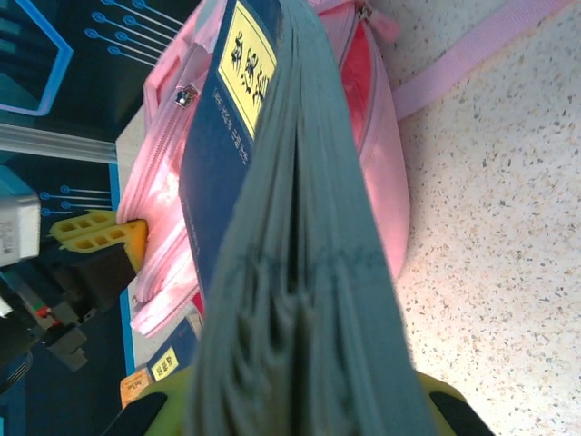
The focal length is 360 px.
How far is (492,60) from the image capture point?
0.255 metres

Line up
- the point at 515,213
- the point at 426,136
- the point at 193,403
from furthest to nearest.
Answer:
1. the point at 426,136
2. the point at 515,213
3. the point at 193,403

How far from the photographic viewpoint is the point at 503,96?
9.79 inches

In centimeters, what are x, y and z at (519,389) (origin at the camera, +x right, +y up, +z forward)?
(15.3, -11.3, 23.6)

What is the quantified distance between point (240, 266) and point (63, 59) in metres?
0.705

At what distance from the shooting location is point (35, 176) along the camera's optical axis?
2.498ft

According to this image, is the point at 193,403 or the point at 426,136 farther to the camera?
the point at 426,136

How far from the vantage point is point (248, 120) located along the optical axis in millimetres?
134

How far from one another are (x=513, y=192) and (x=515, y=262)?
0.159 ft

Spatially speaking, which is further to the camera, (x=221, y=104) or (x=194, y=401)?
(x=221, y=104)

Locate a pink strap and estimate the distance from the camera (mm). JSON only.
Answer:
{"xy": [472, 54], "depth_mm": 265}

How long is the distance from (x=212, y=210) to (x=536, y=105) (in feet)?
0.736

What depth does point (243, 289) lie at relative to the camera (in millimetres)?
71

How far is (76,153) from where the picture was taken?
2.653 feet

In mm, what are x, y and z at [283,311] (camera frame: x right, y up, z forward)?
(-2, -18, 70)

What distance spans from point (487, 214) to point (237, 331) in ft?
0.792

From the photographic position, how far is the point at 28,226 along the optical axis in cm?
18.9

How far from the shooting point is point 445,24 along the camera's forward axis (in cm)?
28.0

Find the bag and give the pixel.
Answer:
(386, 136)
